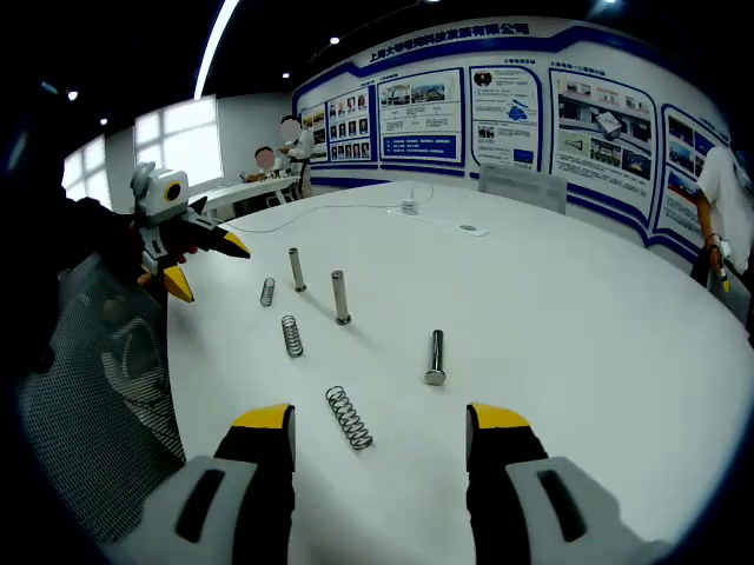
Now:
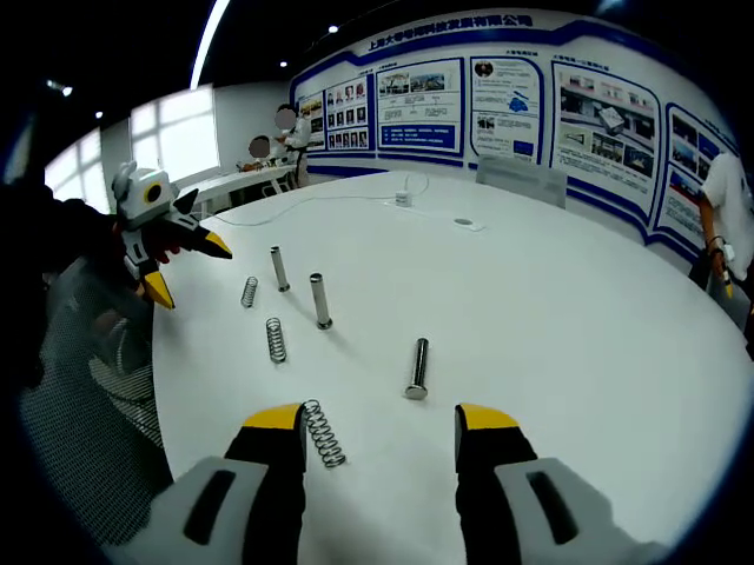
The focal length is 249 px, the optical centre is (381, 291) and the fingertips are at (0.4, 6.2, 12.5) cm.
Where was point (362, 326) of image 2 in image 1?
[378, 322]
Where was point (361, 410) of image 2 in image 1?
[383, 396]
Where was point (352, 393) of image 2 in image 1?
[374, 381]
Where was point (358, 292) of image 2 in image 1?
[373, 291]
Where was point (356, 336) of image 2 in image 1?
[374, 330]
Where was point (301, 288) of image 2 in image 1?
[317, 288]
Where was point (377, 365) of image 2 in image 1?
[395, 355]
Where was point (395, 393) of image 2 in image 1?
[415, 379]
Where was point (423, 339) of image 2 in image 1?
[438, 330]
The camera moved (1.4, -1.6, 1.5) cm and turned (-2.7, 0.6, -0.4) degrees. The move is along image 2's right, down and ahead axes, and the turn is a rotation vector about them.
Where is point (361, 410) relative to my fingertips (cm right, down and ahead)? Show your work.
Match in image 1: (383, 396)
Lens distortion: too large to triangulate
Depth by eye ≈ 17.2 cm
Right of the camera ≈ -1.6 cm
Down from the camera ≈ 9.0 cm
From the fingertips = (right, down, depth) - fingertips = (-1.6, 9.0, 17.2) - (0.4, 6.2, 12.5) = (-2.0, 2.8, 4.7) cm
If I closed now, would that point be between the fingertips? no
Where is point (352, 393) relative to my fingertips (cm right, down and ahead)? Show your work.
Match in image 1: (374, 381)
Lens distortion: too large to triangulate
Depth by eye ≈ 18.5 cm
Right of the camera ≈ -2.3 cm
Down from the camera ≈ 8.1 cm
From the fingertips = (right, down, depth) - fingertips = (-2.3, 8.1, 18.5) - (0.4, 6.2, 12.5) = (-2.7, 1.9, 6.0) cm
If I closed now, would that point be between the fingertips? no
